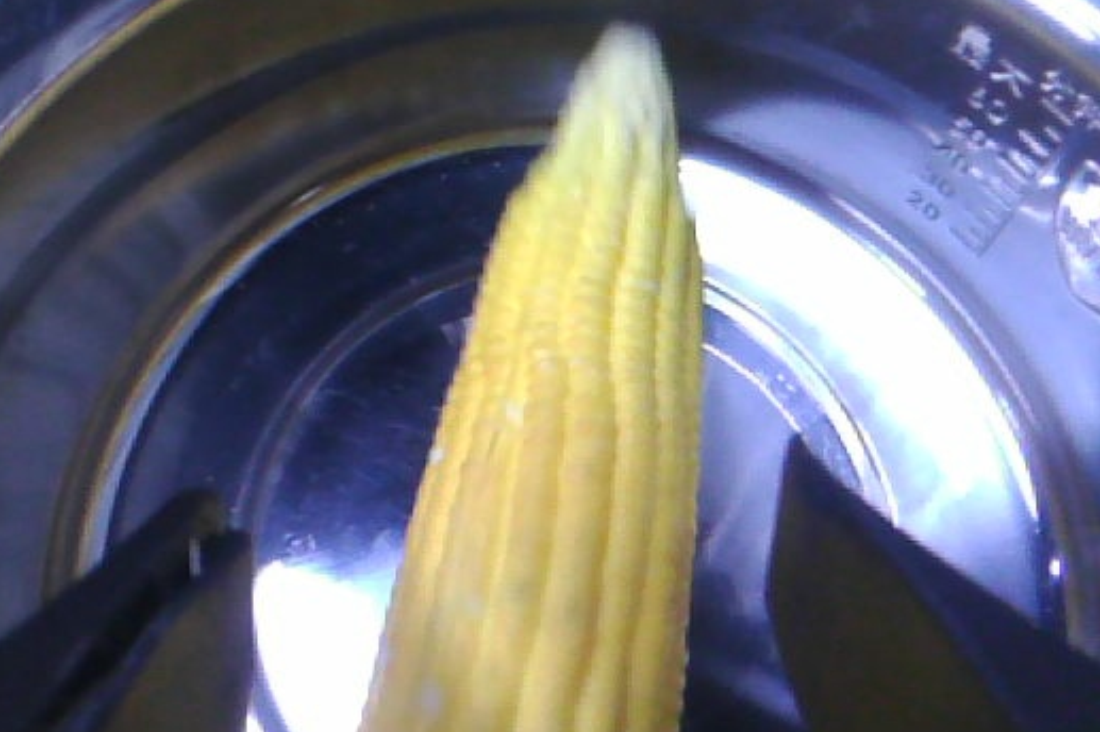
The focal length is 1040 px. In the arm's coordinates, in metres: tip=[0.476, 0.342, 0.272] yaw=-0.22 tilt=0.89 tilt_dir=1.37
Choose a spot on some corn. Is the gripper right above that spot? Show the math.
Corn: pixel (528, 662)
Going straight down, the gripper lands at: (512, 590)
Gap right in the picture ≈ 0.002 m
Gap up in the picture ≈ -0.009 m
Picture right, in the arm's axes = (cos(yaw), sin(yaw)) = (cos(-0.22), sin(-0.22)) = (0.976, -0.218)
Picture up, in the arm's axes = (-sin(yaw), cos(yaw)) = (0.218, 0.976)
Move = gap right × picture right + gap up × picture up = 0.002 × (0.976, -0.218) + (-0.009) × (0.218, 0.976) = (0.000, -0.009) m
New position = tip + move = (0.476, 0.342) + (0.000, -0.009) = (0.476, 0.333) m
Distance to move = √(0.000² + (-0.009)²) = 0.009 m
Lined up (within 0.02 m)? 0.009 < 0.02, so yes
